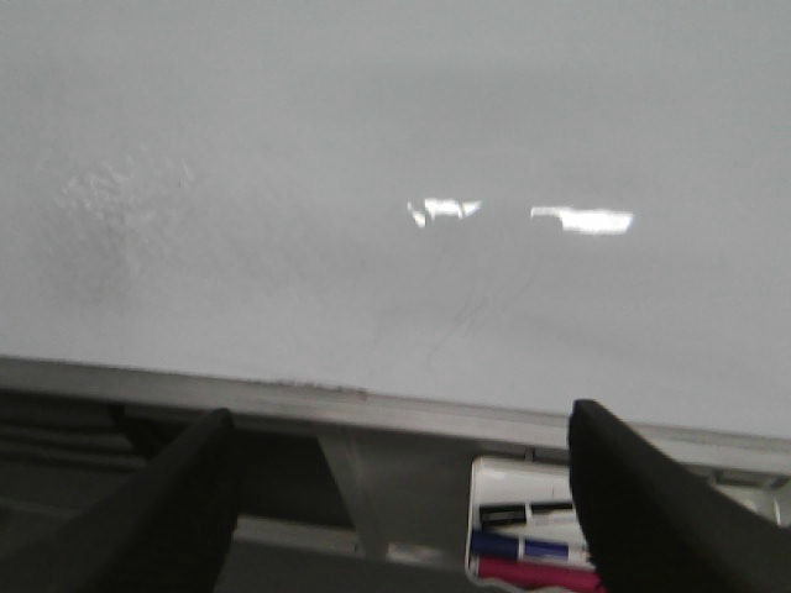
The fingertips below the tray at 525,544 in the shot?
No.

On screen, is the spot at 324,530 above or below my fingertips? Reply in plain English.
The spot at 324,530 appears below the fingertips in the frame.

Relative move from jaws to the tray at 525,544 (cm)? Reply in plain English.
8.6cm right, 23.5cm down and 22.0cm forward in the hand's frame.

